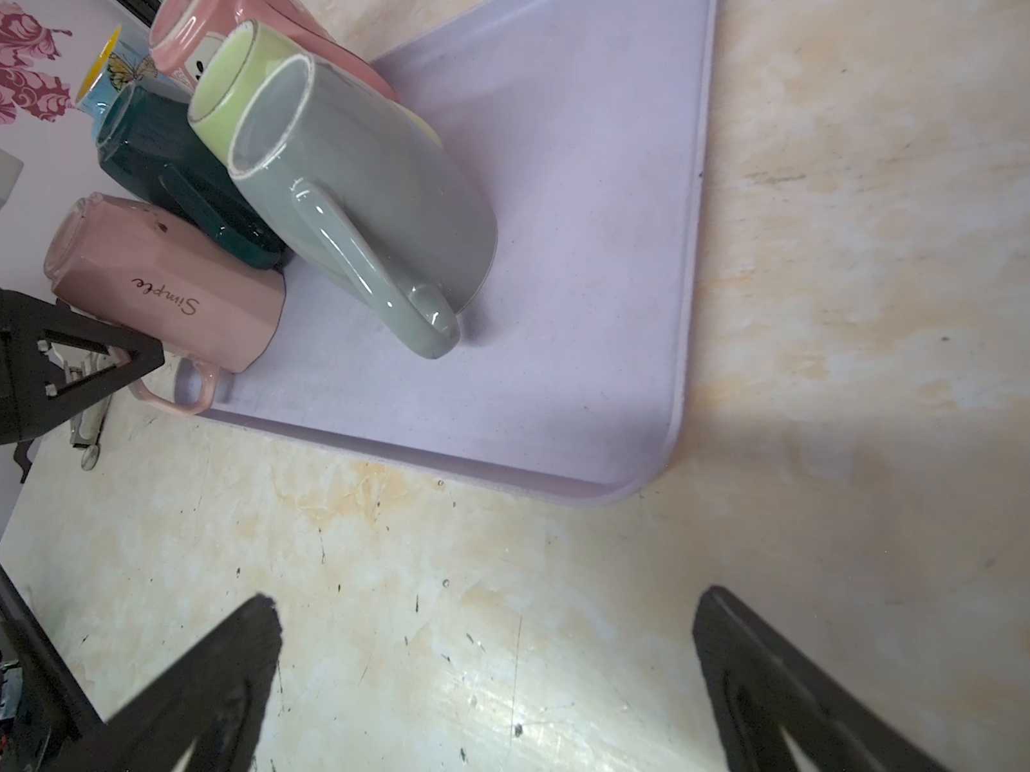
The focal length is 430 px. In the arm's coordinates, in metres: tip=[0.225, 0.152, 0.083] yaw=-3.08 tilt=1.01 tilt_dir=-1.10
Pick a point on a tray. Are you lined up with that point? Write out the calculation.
Tray: at (561, 92)
Where the gripper would land if lowered straight down: (603, 605)
Offset right in the picture ~ 0.006 m (measured in the arm's xy plane; from this camera angle, the point appears left of the landing spot)
Offset up in the picture ~ 0.231 m
Picture right, in the arm's axes = (cos(yaw), sin(yaw)) = (cos(-3.08), sin(-3.08)) = (-0.998, -0.062)
Picture up, in the arm's axes = (-sin(yaw), cos(yaw)) = (0.062, -0.998)
Move = offset right * picture right + offset up * picture up = 0.006 * (-0.998, -0.062) + 0.231 * (0.062, -0.998) = (0.008, -0.231) m
Goal = tip + move = (0.225, 0.152) + (0.008, -0.231) = (0.233, -0.079) m
Length of the move = sqrt(0.008**2 + (-0.231)**2) = 0.231 m
Lined up (within 0.02 m)? 0.231 >= 0.02, so no
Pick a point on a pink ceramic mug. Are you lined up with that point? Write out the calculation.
Pink ceramic mug: at (192, 36)
Where the gripper would land if lowered straight down: (603, 605)
Offset right in the picture ~ -0.157 m
Offset up in the picture ~ 0.256 m
Picture right, in the arm's axes = (cos(yaw), sin(yaw)) = (cos(-3.08), sin(-3.08)) = (-0.998, -0.062)
Picture up, in the arm's axes = (-sin(yaw), cos(yaw)) = (0.062, -0.998)
Move = offset right * picture right + offset up * picture up = -0.157 * (-0.998, -0.062) + 0.256 * (0.062, -0.998) = (0.173, -0.246) m
Goal = tip + move = (0.225, 0.152) + (0.173, -0.246) = (0.398, -0.094) m
Length of the move = sqrt(0.173**2 + (-0.246)**2) = 0.301 m
Lined up (within 0.02 m)? 0.301 >= 0.02, so no
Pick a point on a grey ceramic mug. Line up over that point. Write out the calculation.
Grey ceramic mug: at (351, 183)
Where the gripper would land if lowered straight down: (603, 605)
Offset right in the picture ~ -0.051 m
Offset up in the picture ~ 0.132 m
Picture right, in the arm's axes = (cos(yaw), sin(yaw)) = (cos(-3.08), sin(-3.08)) = (-0.998, -0.062)
Picture up, in the arm's axes = (-sin(yaw), cos(yaw)) = (0.062, -0.998)
Move = offset right * picture right + offset up * picture up = -0.051 * (-0.998, -0.062) + 0.132 * (0.062, -0.998) = (0.059, -0.129) m
Goal = tip + move = (0.225, 0.152) + (0.059, -0.129) = (0.284, 0.023) m
Length of the move = sqrt(0.059**2 + (-0.129)**2) = 0.142 m
Lined up before the move (within 0.02 m)? 0.142 >= 0.02, so no
